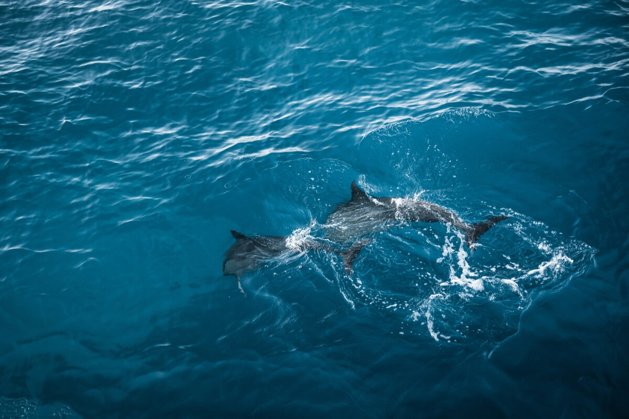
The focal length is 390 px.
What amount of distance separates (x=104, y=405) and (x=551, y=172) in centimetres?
1117

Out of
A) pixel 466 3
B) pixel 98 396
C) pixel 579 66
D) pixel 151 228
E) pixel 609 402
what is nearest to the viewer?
pixel 609 402

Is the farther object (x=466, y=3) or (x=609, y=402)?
(x=466, y=3)

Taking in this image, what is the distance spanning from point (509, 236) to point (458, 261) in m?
1.37

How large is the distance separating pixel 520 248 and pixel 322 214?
14.6 feet

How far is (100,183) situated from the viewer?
36.3 ft

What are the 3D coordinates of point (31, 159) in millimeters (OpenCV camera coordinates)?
(-8364, -1473, 11508)

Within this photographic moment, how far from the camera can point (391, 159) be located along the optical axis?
421 inches

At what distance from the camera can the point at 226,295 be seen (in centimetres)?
853

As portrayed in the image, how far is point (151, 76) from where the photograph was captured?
540 inches

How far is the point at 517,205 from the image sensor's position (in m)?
9.12

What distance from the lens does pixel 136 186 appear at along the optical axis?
10961 mm

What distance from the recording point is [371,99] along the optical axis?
41.4ft

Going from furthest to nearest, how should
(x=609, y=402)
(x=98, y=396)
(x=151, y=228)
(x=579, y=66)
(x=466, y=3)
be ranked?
(x=466, y=3) → (x=579, y=66) → (x=151, y=228) → (x=98, y=396) → (x=609, y=402)

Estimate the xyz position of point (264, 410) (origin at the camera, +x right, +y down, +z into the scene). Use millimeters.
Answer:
(-857, 3475, 6734)

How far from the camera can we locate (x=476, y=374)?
6.65 metres

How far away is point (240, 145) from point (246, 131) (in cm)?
62

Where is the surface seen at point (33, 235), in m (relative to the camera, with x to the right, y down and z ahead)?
(-7.23, 0.67, 10.02)

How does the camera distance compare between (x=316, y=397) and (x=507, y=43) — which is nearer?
(x=316, y=397)

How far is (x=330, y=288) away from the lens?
821 centimetres

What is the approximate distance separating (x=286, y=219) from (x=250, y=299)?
230 cm

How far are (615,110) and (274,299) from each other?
1061 centimetres

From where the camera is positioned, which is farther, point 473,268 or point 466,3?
point 466,3
